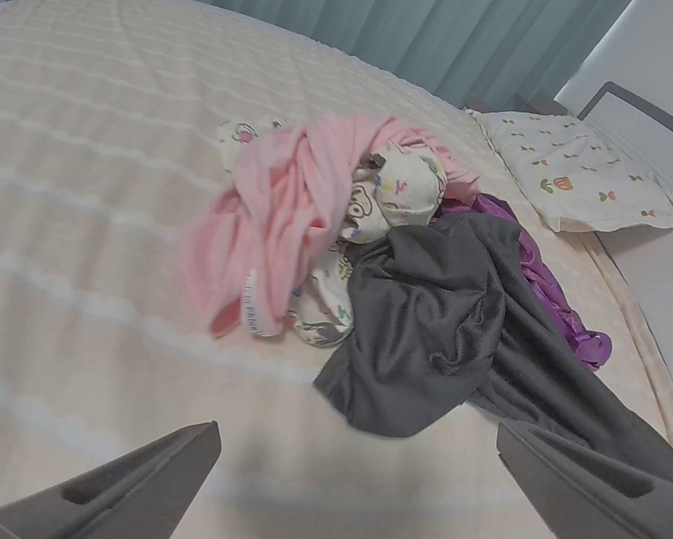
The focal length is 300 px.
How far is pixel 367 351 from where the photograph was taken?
20.2 centimetres

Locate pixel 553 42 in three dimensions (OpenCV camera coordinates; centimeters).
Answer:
(98.0, -106.2, 99.7)

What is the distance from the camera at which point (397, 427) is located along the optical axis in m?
0.183

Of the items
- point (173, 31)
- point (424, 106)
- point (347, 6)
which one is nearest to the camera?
point (173, 31)

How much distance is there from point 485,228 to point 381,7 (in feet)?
4.378

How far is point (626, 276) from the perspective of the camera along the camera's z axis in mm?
591

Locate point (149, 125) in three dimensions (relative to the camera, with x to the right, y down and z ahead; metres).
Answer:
(-0.218, -0.167, 0.304)

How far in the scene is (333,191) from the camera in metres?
0.207

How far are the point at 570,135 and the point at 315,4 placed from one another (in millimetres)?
1162

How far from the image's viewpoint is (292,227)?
0.191 m

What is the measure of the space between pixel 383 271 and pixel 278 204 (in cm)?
10.3

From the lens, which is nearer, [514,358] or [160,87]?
[514,358]

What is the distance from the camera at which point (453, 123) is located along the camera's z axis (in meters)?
0.828

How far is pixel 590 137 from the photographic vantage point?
747 mm

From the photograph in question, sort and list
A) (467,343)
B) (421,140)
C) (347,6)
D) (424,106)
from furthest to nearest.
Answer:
(347,6) > (424,106) > (421,140) > (467,343)

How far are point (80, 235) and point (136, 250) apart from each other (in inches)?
1.97

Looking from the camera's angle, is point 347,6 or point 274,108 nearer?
point 274,108

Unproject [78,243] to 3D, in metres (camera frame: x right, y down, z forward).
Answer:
(-0.195, -0.021, 0.190)

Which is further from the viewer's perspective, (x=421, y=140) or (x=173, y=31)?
(x=173, y=31)

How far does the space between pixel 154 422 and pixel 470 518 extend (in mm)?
224

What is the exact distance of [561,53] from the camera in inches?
40.03

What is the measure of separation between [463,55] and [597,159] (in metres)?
0.858

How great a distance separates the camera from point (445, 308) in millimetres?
235
